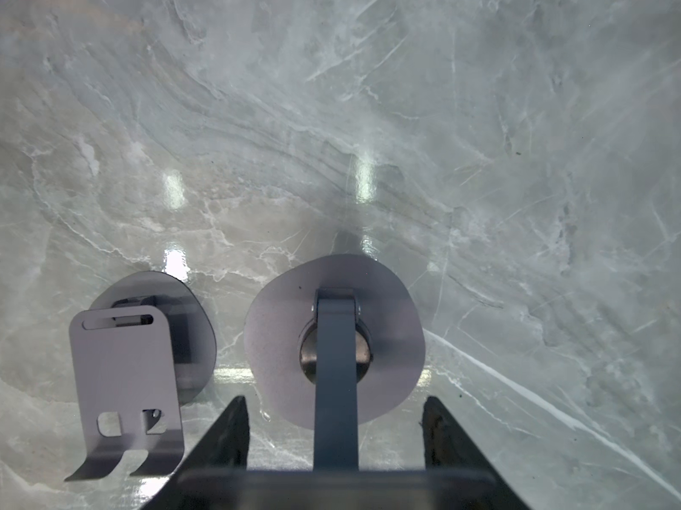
Operator: What's the as-the-crow-flies distance from point 2,412 to the phone stand at 388,345?
1. 0.14 meters
2. 0.26 meters
3. 0.05 meters
4. 0.08 meters
Robot: 2
Operator: Of the floor at 511,176 and the phone stand at 388,345, which one is farther from the camera?
1. the floor
2. the phone stand
Robot: 1
Operator: is point 2,412 further away than 0.11 meters from cam
1. Yes
2. No
Robot: 1
Operator: Need depth of point 12,391 from the camera.
1. 0.19 meters
2. 0.10 meters
3. 0.33 meters
Robot: 1
Operator: What is the distance between the camera and point 607,384?
1. 0.17 meters
2. 0.12 meters
3. 0.24 meters
4. 0.35 meters
Robot: 1
Operator: What is the distance between the camera and point 263,203?
1. 0.31 meters
2. 0.18 meters
Robot: 2
Operator: In this image, is point 81,216 over 0.3 meters away from the camera?
1. Yes
2. No
Robot: 2
